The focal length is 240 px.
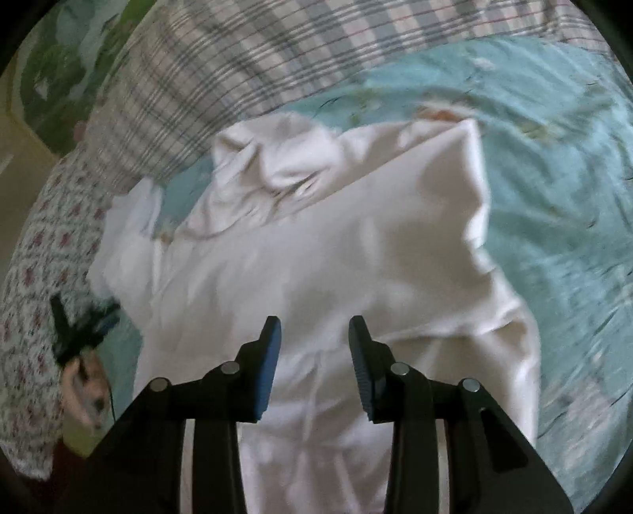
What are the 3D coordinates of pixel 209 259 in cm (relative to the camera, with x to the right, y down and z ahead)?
(-15.6, -0.4, 34.1)

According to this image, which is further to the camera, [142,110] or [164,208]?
[164,208]

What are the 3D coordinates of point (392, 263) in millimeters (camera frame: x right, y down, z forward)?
(62, 2, 185)

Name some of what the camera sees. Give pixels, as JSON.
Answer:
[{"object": "teal bedspread", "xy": [562, 206]}]

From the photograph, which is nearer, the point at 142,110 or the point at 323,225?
the point at 323,225

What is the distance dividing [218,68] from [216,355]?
46.4cm

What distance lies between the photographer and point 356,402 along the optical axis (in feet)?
0.460

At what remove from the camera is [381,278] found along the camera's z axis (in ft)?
0.608

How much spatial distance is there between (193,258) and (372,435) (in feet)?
1.173

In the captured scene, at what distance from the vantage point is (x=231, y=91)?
1.170 feet

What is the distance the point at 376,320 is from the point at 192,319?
252 mm

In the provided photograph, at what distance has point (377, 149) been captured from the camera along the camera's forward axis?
0.251 metres

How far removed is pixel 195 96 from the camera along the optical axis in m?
0.358

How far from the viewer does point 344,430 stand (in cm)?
13.3

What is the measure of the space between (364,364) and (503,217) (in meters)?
0.159

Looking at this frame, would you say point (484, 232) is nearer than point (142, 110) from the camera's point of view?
Yes

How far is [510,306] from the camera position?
10.5cm

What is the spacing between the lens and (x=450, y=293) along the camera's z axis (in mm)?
135
